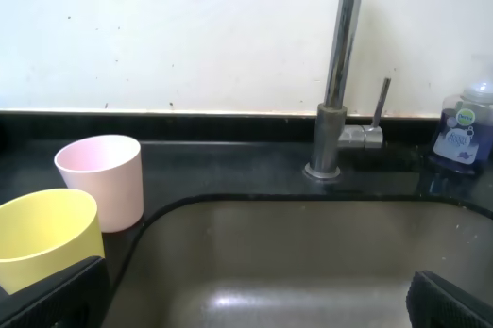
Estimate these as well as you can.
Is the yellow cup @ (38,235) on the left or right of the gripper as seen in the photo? Left.
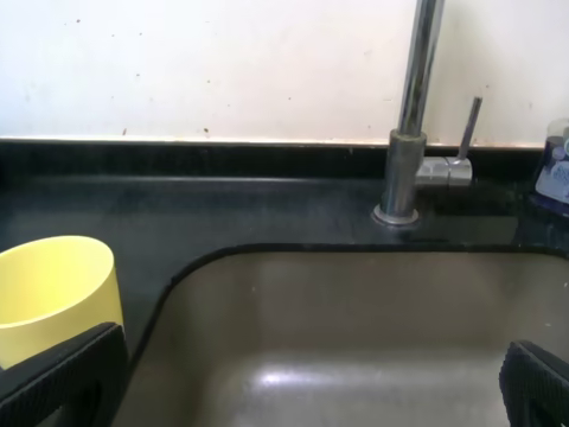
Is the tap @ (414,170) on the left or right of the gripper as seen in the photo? Right.
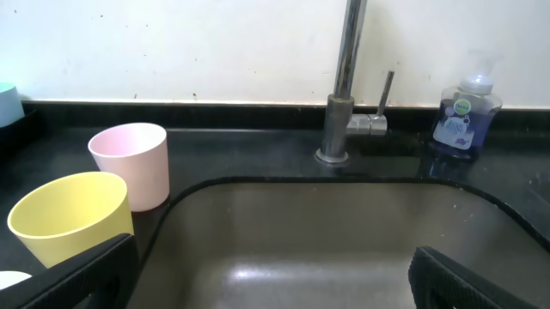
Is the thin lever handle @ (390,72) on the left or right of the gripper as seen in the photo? Right.
